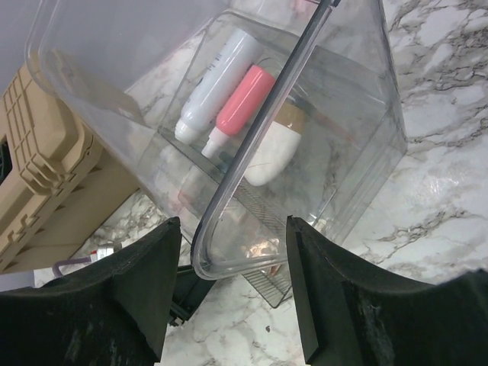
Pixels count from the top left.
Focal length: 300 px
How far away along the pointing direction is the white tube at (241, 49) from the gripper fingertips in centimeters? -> approximately 25.9 cm
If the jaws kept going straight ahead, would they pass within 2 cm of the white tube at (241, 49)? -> no
